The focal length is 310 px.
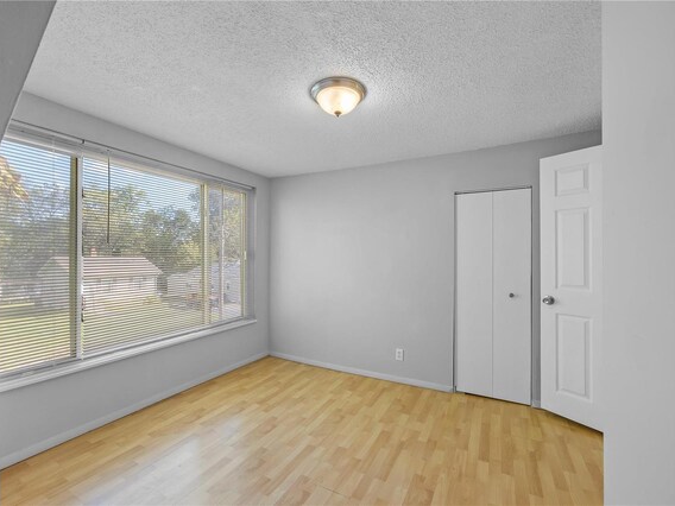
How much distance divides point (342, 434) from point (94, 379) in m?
2.03

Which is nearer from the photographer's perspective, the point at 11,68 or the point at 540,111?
the point at 11,68

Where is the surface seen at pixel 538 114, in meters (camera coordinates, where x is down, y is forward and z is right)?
(-1.08, 2.46, 1.58)

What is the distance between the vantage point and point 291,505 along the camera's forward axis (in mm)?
1723

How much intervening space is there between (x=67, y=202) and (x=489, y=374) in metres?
4.02

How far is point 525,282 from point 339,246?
81.6 inches

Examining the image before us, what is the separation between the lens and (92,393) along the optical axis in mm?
2431

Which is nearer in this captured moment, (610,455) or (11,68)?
(11,68)

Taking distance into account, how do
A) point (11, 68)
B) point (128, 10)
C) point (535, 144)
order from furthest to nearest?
point (535, 144)
point (128, 10)
point (11, 68)

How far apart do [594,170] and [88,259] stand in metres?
4.16

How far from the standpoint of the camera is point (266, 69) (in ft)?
5.98

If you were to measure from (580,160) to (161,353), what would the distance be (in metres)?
4.13

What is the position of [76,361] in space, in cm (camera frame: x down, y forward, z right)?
(86, 241, -205)

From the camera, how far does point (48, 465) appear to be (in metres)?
2.00

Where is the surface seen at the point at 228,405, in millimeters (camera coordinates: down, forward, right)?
(1422, 2868, -1014)

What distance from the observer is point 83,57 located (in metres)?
1.72

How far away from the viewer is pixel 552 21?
1478 mm

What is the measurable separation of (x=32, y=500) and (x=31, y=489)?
111 mm

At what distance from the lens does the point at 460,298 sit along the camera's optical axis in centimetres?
332

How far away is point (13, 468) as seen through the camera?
6.43ft

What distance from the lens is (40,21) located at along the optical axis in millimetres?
449

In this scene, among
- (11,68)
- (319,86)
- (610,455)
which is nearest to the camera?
(11,68)

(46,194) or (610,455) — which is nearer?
(610,455)
